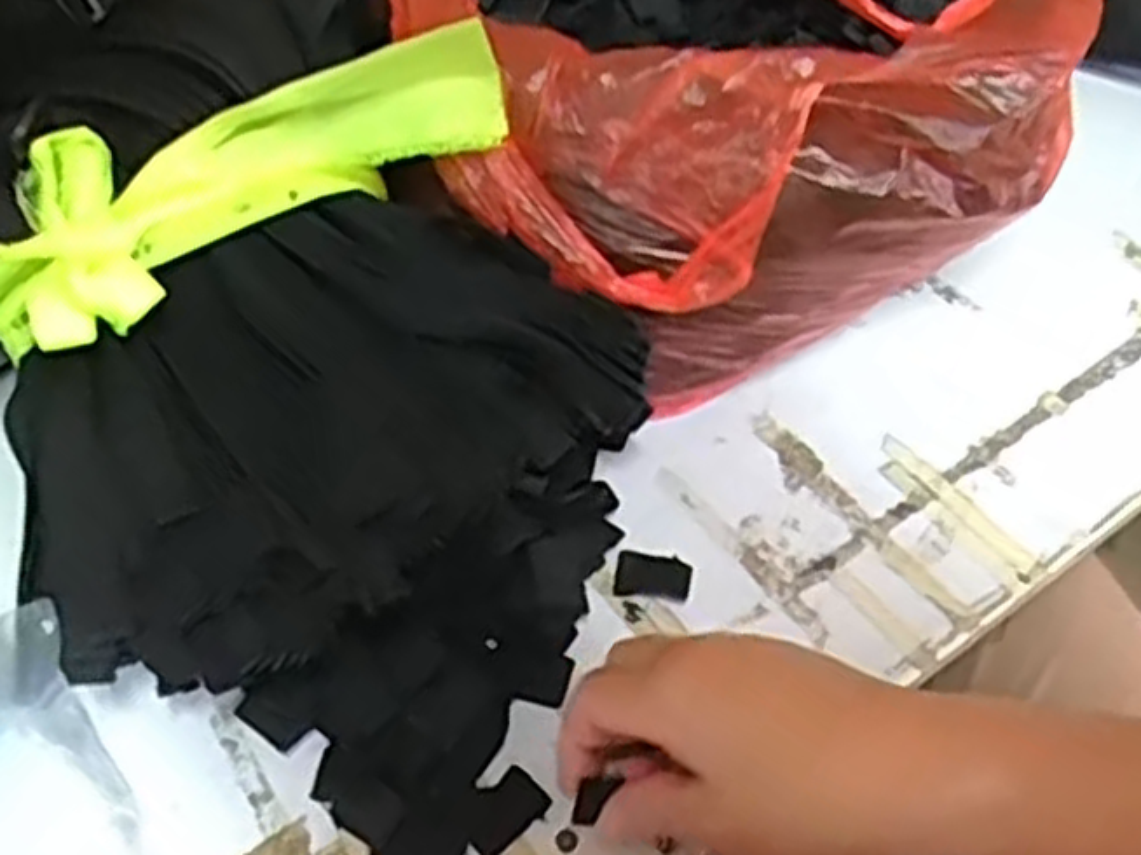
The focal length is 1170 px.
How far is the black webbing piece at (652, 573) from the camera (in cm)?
47.1
